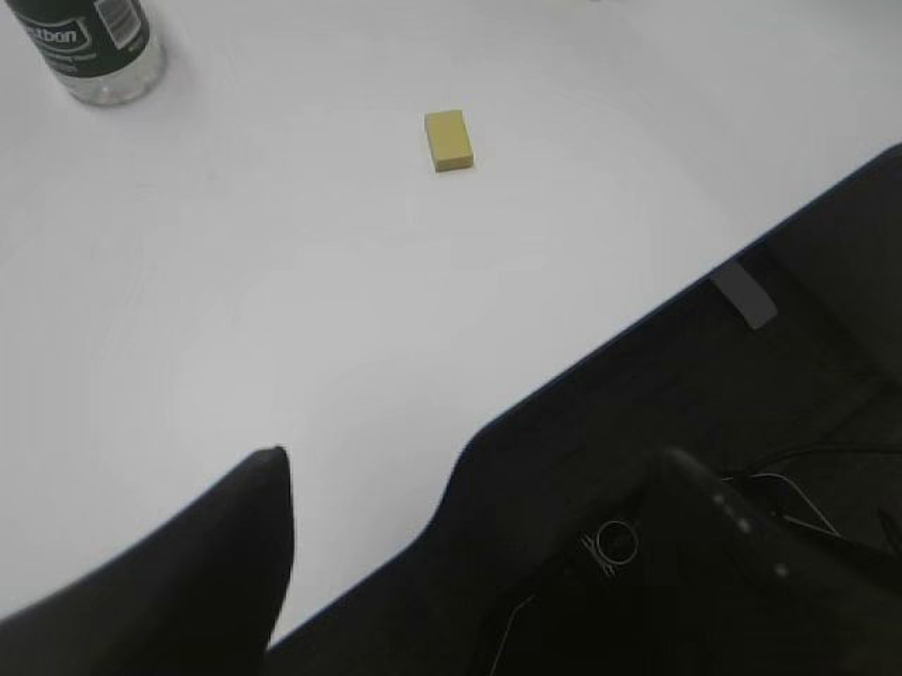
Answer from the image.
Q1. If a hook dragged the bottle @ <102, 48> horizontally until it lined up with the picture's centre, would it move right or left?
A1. right

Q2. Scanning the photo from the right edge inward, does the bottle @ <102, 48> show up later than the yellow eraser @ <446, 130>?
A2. yes

